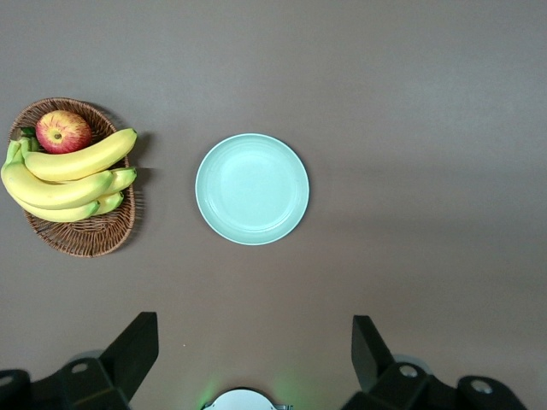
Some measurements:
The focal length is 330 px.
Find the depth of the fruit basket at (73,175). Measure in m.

0.513m

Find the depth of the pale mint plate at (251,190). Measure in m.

0.599m

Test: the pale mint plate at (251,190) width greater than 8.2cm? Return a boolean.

true

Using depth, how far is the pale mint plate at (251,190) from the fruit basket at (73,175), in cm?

28.5cm

